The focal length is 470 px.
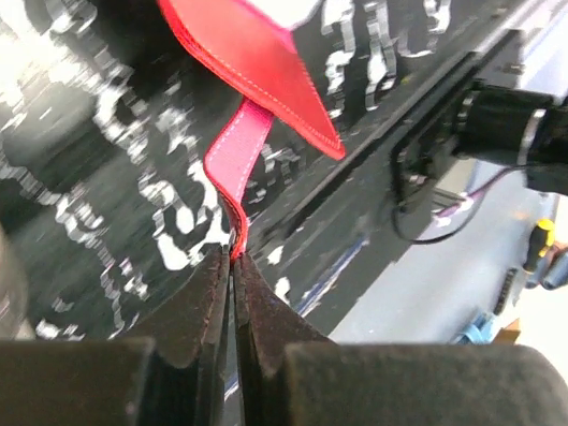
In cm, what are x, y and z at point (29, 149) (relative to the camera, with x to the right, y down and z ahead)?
(-9.3, -2.3, 16.1)

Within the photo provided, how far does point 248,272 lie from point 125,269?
0.374 ft

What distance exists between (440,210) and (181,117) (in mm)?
325

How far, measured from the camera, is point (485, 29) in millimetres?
400

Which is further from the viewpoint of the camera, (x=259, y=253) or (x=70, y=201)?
(x=259, y=253)

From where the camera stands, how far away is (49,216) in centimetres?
17.6

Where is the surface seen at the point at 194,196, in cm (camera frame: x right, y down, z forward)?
(-4.5, -0.8, 22.8)

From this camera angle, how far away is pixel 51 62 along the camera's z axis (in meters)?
0.16

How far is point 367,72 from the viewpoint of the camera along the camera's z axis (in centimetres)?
29.8

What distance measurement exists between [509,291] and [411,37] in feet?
1.84

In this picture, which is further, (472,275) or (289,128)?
(472,275)

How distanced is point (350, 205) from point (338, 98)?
8.8 cm

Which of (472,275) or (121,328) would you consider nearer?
(121,328)

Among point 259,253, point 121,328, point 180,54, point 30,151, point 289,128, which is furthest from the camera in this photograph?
point 259,253

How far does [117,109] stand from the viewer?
0.18 metres

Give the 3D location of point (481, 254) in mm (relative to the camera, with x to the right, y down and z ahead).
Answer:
(245, 52, 606)

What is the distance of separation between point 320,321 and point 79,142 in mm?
243

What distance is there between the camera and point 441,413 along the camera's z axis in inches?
1.25

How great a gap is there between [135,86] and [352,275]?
24.6 centimetres

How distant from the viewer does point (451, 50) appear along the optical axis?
14.57 inches

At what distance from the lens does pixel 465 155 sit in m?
0.41

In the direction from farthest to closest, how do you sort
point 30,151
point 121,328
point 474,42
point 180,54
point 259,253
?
point 474,42, point 259,253, point 121,328, point 180,54, point 30,151

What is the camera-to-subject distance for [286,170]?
0.894 feet
